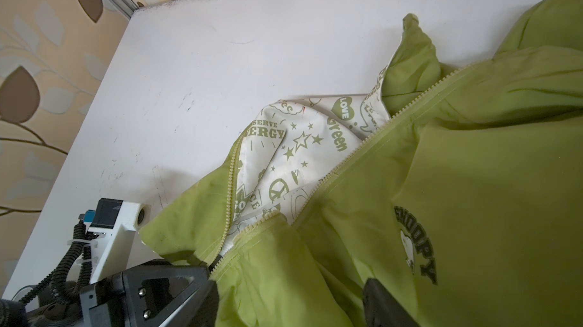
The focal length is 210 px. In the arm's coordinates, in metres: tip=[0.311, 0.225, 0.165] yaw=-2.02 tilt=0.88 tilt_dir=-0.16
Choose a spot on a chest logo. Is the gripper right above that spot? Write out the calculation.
Chest logo: pixel (414, 242)
Where the gripper would land: (333, 272)
Gap right in the picture ≈ 0.067 m
Gap up in the picture ≈ 0.022 m
Picture right, in the arm's axes = (cos(yaw), sin(yaw)) = (cos(-2.02), sin(-2.02)) = (-0.434, -0.901)
Picture up, in the arm's axes = (-sin(yaw), cos(yaw)) = (0.901, -0.434)
Move = gap right × picture right + gap up × picture up = 0.067 × (-0.434, -0.901) + 0.022 × (0.901, -0.434) = (-0.009, -0.070) m
Goal = tip + move = (0.311, 0.225) + (-0.009, -0.070) = (0.302, 0.155) m
Distance to move = √((-0.009)² + (-0.070)²) = 0.071 m
Lined up (within 0.02 m)? 0.071 ≥ 0.02, so no
